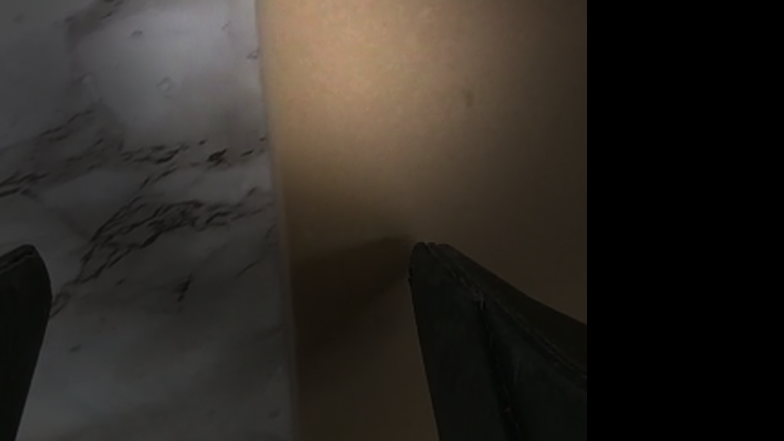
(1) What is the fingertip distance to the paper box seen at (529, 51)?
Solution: 0.076 meters
